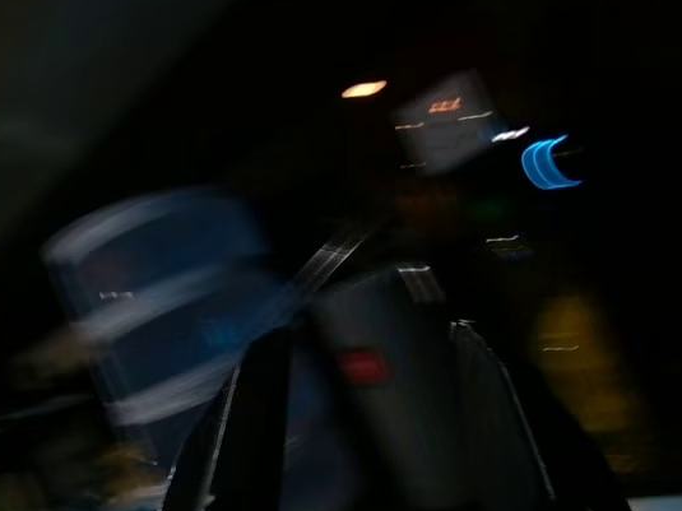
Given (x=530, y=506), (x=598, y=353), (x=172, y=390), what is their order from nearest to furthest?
(x=530, y=506) < (x=598, y=353) < (x=172, y=390)

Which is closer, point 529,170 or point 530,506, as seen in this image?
point 530,506

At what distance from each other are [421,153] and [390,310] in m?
0.189

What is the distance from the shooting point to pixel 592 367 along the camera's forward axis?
1.482 feet

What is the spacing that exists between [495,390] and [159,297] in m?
0.532

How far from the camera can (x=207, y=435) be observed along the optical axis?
0.240 feet

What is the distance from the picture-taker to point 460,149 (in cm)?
54.4

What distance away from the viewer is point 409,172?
1.915ft

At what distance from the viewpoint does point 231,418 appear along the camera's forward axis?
2.97 inches

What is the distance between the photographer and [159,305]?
0.563 meters

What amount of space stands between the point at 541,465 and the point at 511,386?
15 mm

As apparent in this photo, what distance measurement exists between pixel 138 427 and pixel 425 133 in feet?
1.489

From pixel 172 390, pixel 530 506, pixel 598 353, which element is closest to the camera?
pixel 530 506

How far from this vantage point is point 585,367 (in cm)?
45.5

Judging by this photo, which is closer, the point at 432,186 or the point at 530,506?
the point at 530,506

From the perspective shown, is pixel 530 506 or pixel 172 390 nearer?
pixel 530 506

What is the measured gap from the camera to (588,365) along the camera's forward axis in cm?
45.3

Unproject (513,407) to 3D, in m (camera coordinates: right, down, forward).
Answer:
(0.027, 0.023, 0.078)

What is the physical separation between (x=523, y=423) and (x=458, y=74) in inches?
20.35

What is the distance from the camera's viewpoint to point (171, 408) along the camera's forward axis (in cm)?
54.0

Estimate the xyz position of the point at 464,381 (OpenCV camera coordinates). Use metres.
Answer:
(0.024, 0.024, 0.096)

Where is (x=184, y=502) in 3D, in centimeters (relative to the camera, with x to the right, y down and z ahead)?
(-2.0, 3.2, 6.5)

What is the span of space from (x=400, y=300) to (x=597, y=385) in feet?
0.620
